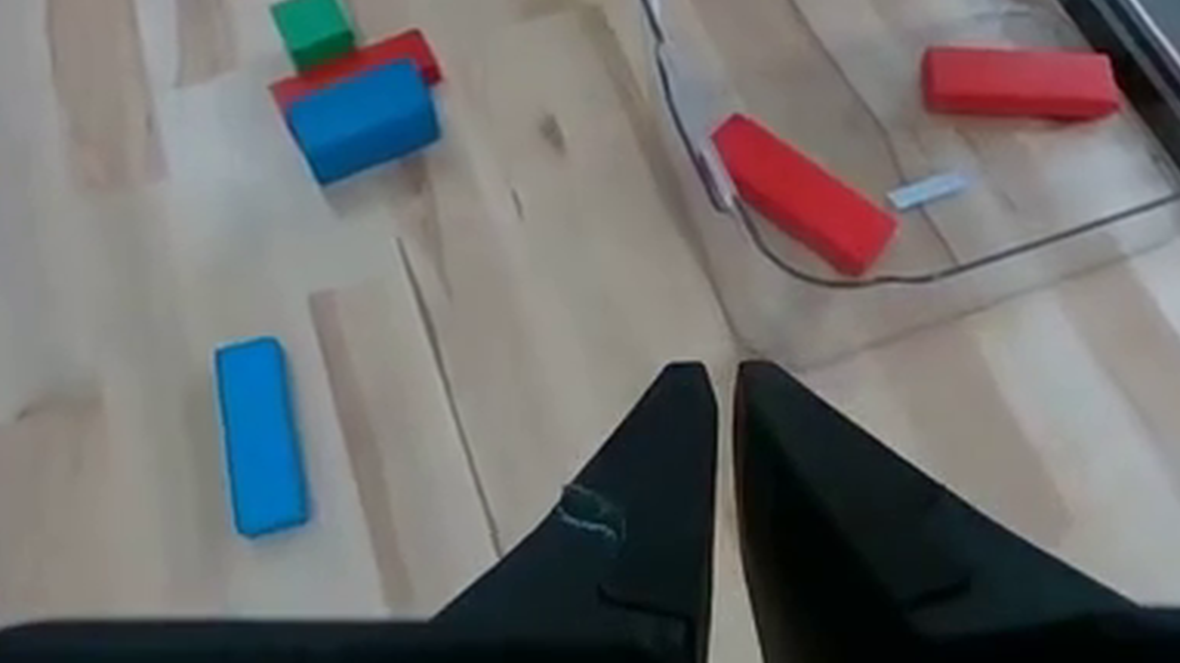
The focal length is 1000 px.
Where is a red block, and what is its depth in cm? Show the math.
Location: (811, 205)
Edges: (716, 136), (879, 252)
Size in pixels = sqrt((879 - 716)^2 + (252 - 136)^2) = 200 px
Physical size: about 8.9 cm
Distance from the camera = focal length * physical size / size in pixels = 1000 * 8.9 / 200 = 44.5 cm
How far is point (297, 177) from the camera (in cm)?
45.5
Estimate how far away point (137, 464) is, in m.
0.39
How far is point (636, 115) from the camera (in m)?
0.48
